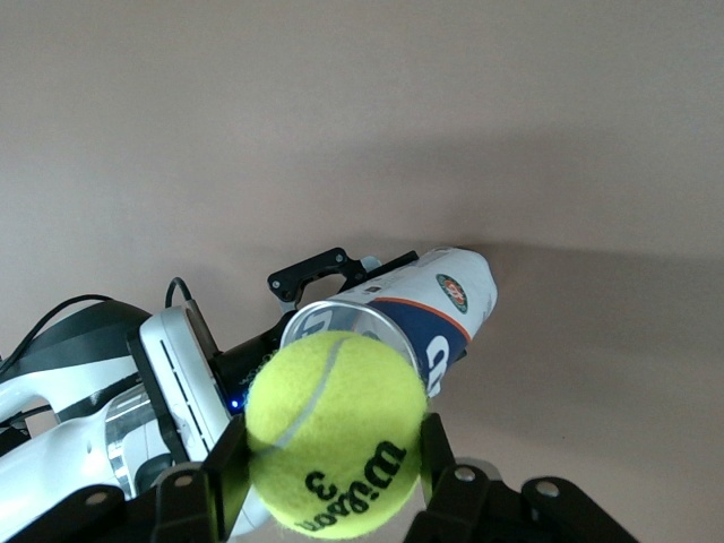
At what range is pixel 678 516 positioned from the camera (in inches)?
14.02

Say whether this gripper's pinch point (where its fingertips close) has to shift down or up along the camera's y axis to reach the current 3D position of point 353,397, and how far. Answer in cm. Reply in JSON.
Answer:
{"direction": "up", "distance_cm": 2.3}

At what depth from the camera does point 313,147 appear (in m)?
0.43

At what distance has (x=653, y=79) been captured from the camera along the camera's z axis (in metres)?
0.28

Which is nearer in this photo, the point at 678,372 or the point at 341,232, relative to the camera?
the point at 678,372

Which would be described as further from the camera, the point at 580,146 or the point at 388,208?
the point at 388,208

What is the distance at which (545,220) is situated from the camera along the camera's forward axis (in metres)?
0.34

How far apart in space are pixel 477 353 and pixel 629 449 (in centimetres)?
14.3

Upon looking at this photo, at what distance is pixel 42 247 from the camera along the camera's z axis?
0.81 m

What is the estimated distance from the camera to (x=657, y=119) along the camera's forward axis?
11.28 inches

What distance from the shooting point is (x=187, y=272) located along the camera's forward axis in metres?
0.60

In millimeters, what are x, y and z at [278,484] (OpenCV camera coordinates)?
(-25, 61, 126)

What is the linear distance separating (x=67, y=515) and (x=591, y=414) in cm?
38.0

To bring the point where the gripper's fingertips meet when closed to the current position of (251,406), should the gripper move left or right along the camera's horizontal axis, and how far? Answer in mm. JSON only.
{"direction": "left", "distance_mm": 25}

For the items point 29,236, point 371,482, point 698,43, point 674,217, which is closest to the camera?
point 371,482

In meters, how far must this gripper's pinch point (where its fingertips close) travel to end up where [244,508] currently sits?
0.11

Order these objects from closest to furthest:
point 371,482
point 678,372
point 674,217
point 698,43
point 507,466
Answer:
point 371,482
point 698,43
point 674,217
point 678,372
point 507,466

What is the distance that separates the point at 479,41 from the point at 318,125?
164 millimetres

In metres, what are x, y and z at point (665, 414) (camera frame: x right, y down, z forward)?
(0.235, 0.110, 0.338)

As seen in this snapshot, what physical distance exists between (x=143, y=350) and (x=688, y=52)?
1.203 feet

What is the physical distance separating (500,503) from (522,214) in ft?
0.92

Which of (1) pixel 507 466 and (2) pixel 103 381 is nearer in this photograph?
(2) pixel 103 381

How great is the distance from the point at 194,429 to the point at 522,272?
27.1 centimetres

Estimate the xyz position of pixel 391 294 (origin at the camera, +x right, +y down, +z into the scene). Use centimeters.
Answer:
(1.4, 1.1, 23.0)

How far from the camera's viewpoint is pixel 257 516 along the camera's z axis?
0.773 ft

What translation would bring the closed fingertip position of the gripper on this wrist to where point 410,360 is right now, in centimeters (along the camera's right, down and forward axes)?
(3.2, -1.9, 4.3)

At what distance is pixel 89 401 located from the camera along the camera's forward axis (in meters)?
0.35
